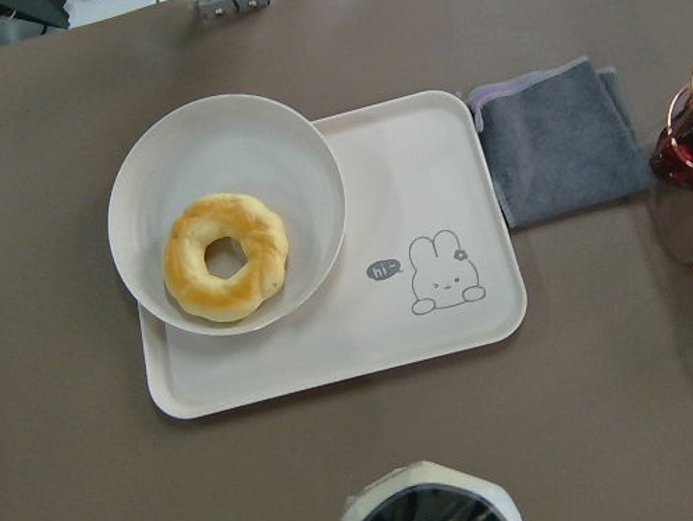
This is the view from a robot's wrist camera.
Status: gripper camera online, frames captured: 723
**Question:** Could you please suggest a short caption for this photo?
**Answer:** Simple snack scene from above

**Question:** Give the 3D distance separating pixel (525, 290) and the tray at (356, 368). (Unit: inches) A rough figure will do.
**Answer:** 6

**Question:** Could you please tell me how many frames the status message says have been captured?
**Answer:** 723 frames

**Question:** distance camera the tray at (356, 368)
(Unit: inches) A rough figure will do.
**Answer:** 20

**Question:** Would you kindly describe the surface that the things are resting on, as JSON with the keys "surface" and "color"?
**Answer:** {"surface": "tabletop", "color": "brownish grey"}

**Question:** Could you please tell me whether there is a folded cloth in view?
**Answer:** Yes, there is.

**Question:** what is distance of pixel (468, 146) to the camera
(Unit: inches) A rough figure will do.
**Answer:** 21

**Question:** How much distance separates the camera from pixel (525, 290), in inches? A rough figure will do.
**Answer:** 20

